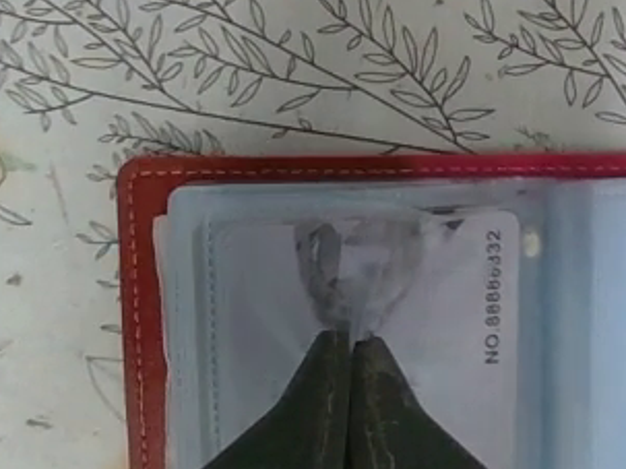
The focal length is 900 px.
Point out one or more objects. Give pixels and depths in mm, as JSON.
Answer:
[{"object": "pale credit card", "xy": [445, 284], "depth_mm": 166}]

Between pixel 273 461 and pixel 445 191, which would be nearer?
pixel 273 461

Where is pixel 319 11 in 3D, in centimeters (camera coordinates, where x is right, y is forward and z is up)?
(0.1, 17.3, 4.3)

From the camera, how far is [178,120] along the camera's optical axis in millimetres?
180

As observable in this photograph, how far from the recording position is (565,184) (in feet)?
0.552

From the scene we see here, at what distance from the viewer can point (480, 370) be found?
0.168 metres

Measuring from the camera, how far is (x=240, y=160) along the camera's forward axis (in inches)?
7.02

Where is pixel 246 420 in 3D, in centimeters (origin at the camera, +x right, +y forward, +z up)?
(-1.3, 17.3, -3.6)

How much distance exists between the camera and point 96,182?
0.604 ft

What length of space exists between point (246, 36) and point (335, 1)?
0.019m

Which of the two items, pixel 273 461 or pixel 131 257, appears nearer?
pixel 273 461

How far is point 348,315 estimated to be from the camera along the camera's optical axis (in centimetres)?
16.7

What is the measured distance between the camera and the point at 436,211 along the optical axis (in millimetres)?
167

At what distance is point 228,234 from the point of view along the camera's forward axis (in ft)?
0.552

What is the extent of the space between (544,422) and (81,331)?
0.317 ft

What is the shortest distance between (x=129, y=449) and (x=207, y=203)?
58 millimetres

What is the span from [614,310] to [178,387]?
8.6 cm
